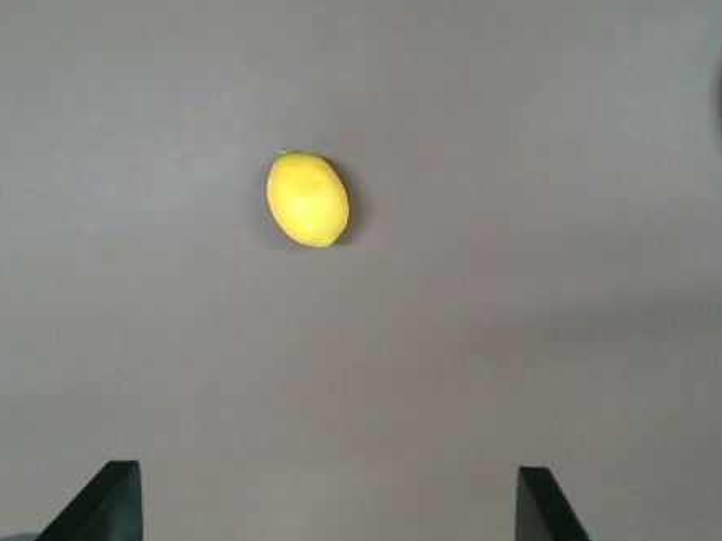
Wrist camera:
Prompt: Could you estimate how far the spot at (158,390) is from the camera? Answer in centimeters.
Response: 60.5

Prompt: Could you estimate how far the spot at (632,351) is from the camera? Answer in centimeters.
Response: 58.8

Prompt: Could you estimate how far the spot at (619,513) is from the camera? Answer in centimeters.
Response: 60.7

